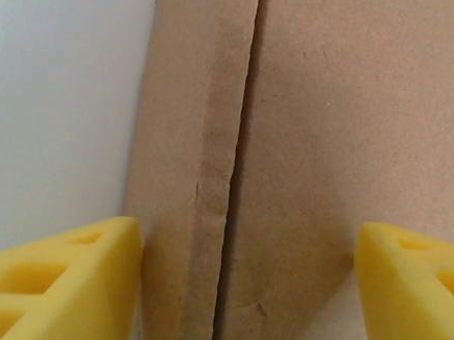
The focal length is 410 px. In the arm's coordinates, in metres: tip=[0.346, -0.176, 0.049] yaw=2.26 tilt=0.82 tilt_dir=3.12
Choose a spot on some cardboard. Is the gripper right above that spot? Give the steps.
Cardboard: pixel (413, 97)
Going straight down, the gripper lands at: (251, 241)
Gap right in the picture ≈ 0.048 m
Gap up in the picture ≈ 0.035 m
Picture right, in the arm's axes = (cos(yaw), sin(yaw)) = (cos(2.26), sin(2.26)) = (-0.636, 0.772)
Picture up, in the arm's axes = (-sin(yaw), cos(yaw)) = (-0.772, -0.636)
Move = gap right × picture right + gap up × picture up = 0.048 × (-0.636, 0.772) + 0.035 × (-0.772, -0.636) = (-0.058, 0.015) m
New position = tip + move = (0.346, -0.176) + (-0.058, 0.015) = (0.288, -0.161) m
Distance to move = √((-0.058)² + 0.015²) = 0.060 m
Lined up (within 0.02 m)? 0.060 ≥ 0.02, so no
